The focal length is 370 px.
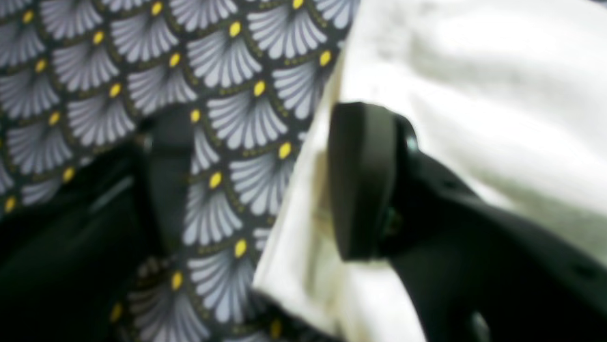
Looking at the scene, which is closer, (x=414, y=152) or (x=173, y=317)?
(x=414, y=152)

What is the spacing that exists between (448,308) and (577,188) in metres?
0.072

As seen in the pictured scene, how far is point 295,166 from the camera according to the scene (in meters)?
0.137

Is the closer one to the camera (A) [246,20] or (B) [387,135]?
(B) [387,135]

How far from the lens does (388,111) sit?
3.60 inches

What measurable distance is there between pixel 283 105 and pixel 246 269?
0.063m

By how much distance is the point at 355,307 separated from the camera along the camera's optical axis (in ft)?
0.404

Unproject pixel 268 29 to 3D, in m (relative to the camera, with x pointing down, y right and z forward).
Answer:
(-0.058, -0.014, 0.148)

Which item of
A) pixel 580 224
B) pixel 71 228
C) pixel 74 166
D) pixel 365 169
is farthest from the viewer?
pixel 74 166

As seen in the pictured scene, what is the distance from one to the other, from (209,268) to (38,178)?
3.25 inches

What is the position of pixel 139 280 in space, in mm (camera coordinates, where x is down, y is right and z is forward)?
(41, -62, 137)

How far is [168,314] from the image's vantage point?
0.441 feet

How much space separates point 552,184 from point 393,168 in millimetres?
65

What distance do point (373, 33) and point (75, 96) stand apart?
0.124 meters

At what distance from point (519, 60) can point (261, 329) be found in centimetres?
12.5

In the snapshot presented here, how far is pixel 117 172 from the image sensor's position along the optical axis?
7.7 cm

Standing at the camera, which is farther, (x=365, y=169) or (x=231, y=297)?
(x=231, y=297)

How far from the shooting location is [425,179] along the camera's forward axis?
0.082 m

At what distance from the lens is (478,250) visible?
6.9cm

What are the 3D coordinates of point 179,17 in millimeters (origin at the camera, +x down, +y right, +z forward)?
(-66, -53, 151)

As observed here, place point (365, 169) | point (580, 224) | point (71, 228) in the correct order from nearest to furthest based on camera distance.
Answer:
point (71, 228)
point (365, 169)
point (580, 224)

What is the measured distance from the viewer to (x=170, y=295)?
0.444 feet

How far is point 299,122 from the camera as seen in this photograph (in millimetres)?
143
